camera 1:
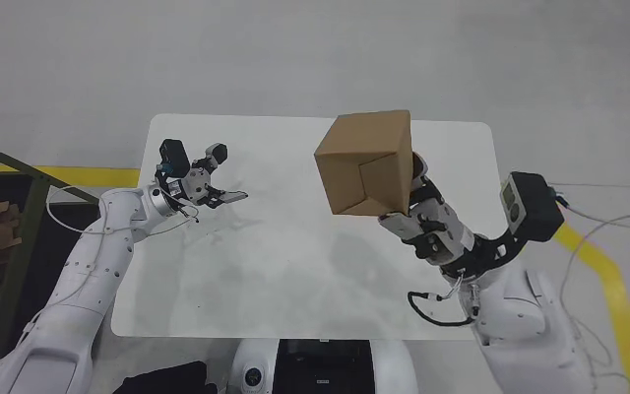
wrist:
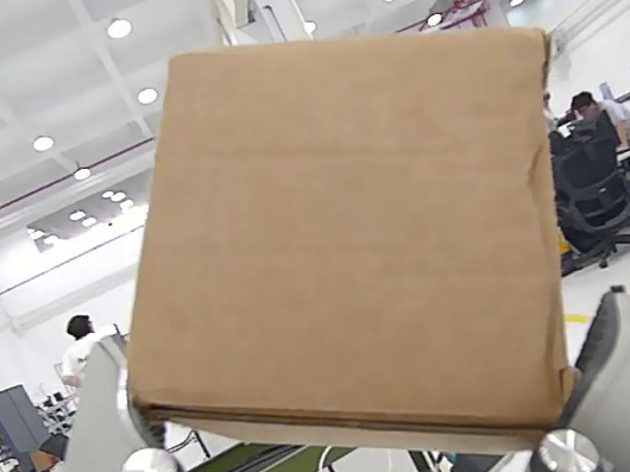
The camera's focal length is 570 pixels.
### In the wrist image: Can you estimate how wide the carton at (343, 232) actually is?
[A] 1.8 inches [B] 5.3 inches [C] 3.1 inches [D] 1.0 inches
C

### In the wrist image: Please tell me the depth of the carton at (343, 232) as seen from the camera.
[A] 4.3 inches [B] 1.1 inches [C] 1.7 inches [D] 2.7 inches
A

